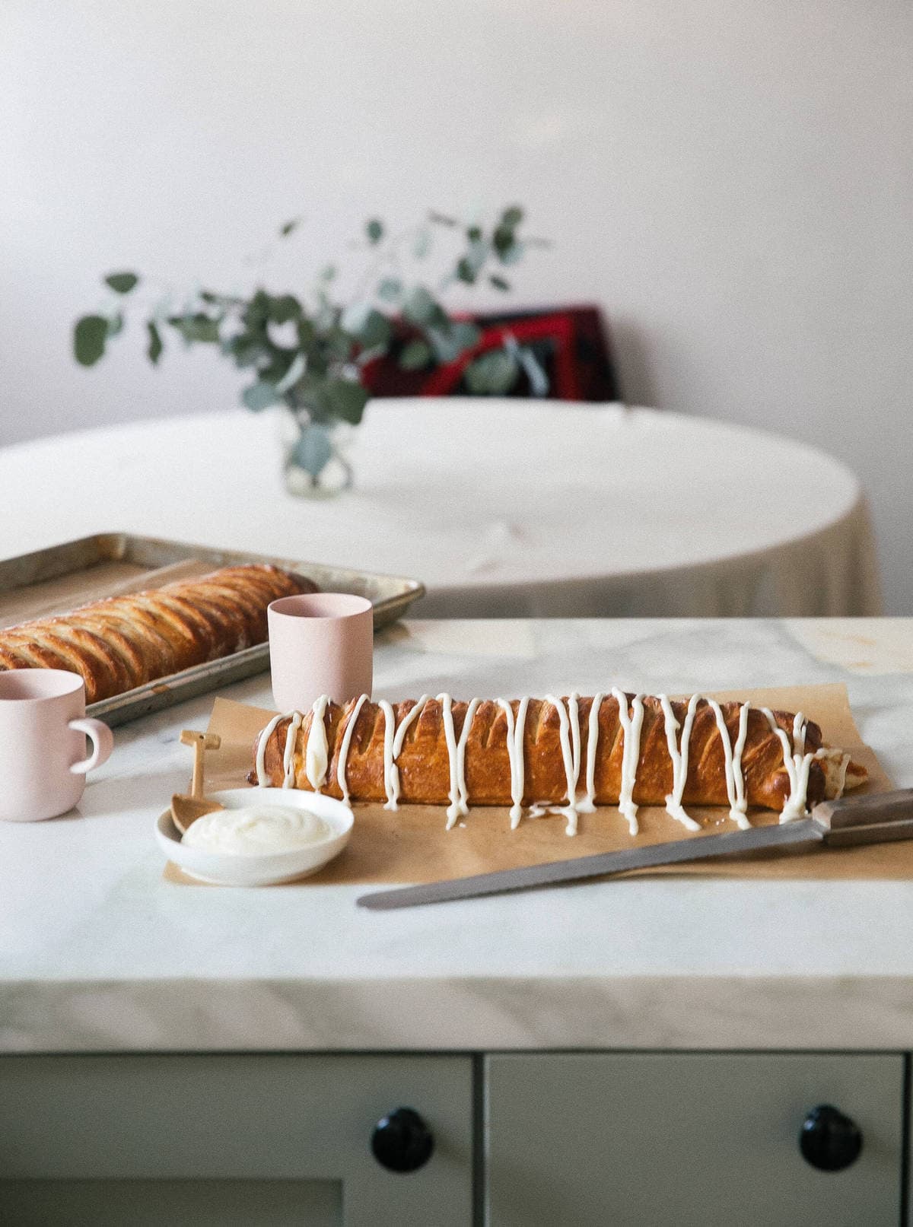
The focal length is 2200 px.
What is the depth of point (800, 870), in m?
1.338
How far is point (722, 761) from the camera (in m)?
1.418
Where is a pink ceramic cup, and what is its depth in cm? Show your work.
Location: (320, 648)
Edges: (290, 710), (346, 592)
Size in pixels = sqrt((346 - 290)^2 + (710 - 592)^2) = 131 px
Actual size ≈ 9.4 cm
Distance = focal length * actual size / size in pixels = 2200 * 9.4 / 131 = 157.9 cm
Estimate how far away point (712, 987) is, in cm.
122.7
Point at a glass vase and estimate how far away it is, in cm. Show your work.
Location: (316, 459)
Edges: (316, 422), (318, 497)
Size in pixels = sqrt((318 - 316)^2 + (497 - 422)^2) = 75 px
Actual size ≈ 9.3 cm
Distance = focal length * actual size / size in pixels = 2200 * 9.3 / 75 = 272.8 cm
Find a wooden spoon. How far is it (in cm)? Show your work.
Location: (195, 798)
Edges: (183, 834), (202, 732)
Size in pixels = sqrt((202 - 183)^2 + (834 - 732)^2) = 104 px
Actual size ≈ 6.4 cm
Distance = focal length * actual size / size in pixels = 2200 * 6.4 / 104 = 135.4 cm
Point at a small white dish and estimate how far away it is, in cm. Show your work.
Location: (266, 862)
Edges: (166, 854), (352, 822)
Size in pixels = sqrt((352 - 166)^2 + (854 - 822)^2) = 189 px
Actual size ≈ 11.4 cm
Distance = focal length * actual size / size in pixels = 2200 * 11.4 / 189 = 132.7 cm
